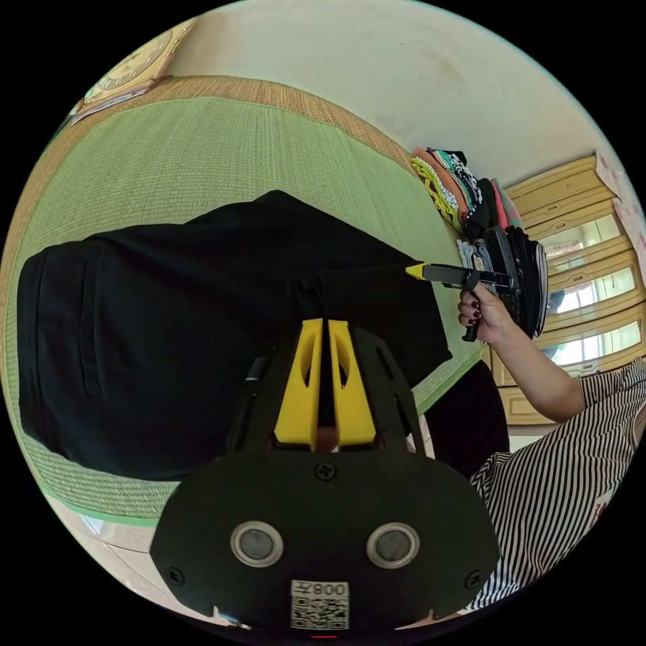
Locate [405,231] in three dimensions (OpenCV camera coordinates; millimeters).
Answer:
(204, -249, 420)

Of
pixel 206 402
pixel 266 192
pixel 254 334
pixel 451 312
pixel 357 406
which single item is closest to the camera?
pixel 357 406

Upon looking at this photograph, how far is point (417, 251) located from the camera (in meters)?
0.432

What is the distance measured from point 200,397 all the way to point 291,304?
13.7 centimetres

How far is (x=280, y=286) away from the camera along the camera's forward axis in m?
0.211

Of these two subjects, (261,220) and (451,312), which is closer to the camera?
(261,220)

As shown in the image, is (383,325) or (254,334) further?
(383,325)

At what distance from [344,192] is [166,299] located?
366mm

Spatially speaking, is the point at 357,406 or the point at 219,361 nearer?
the point at 357,406

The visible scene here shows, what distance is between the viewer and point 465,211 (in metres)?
0.577

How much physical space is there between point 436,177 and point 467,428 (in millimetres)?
987

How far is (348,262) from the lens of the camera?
27.1cm

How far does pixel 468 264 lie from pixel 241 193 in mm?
845

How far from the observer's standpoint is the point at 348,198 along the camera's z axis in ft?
1.082

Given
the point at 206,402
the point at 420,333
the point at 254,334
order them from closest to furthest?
1. the point at 206,402
2. the point at 254,334
3. the point at 420,333

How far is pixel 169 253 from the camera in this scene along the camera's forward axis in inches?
5.50

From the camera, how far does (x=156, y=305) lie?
0.434 ft

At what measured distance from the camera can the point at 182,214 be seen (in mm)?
172

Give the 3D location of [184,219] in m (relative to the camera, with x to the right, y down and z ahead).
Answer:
(-0.177, -0.138, 0.174)

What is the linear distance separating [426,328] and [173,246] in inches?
16.57

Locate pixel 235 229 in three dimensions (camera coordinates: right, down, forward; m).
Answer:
(-0.100, -0.112, 0.181)

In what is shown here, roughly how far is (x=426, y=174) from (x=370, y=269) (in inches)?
31.41

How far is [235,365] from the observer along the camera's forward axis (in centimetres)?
16.7
